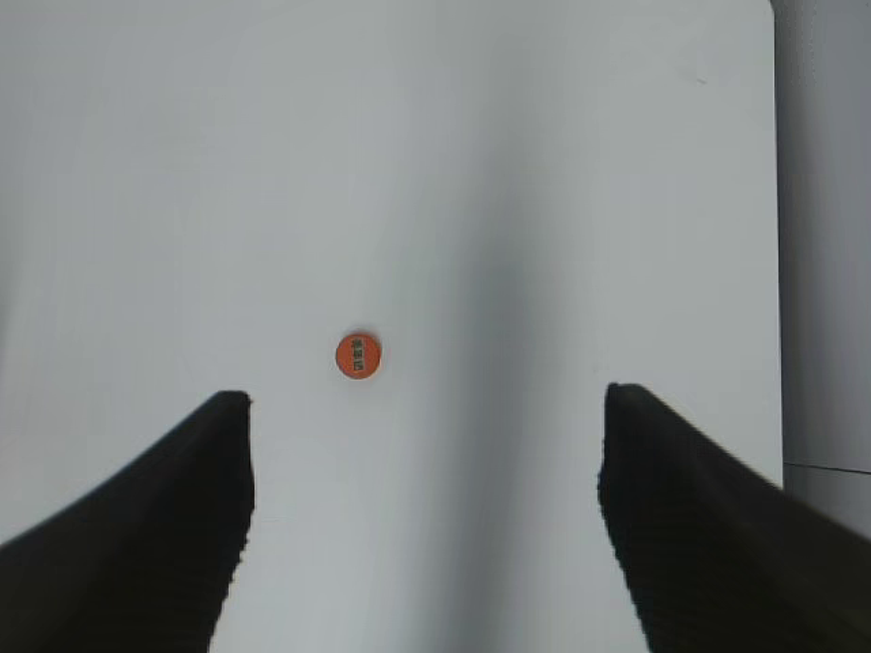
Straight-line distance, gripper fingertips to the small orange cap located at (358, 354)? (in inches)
about 12.3 inches
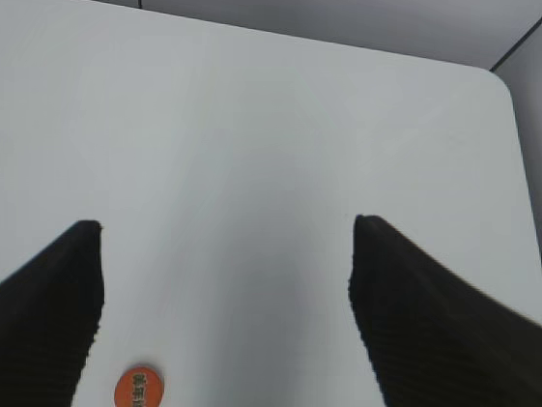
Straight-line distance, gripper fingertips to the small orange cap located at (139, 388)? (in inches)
about 8.0 inches
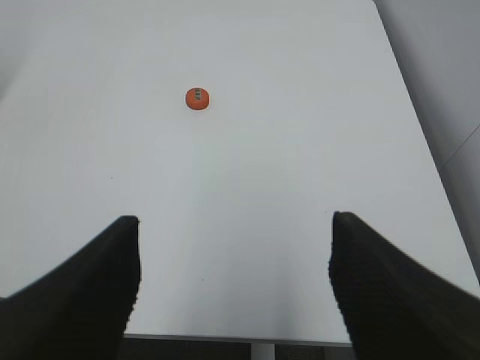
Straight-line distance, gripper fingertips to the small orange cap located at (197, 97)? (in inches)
about 13.6 inches
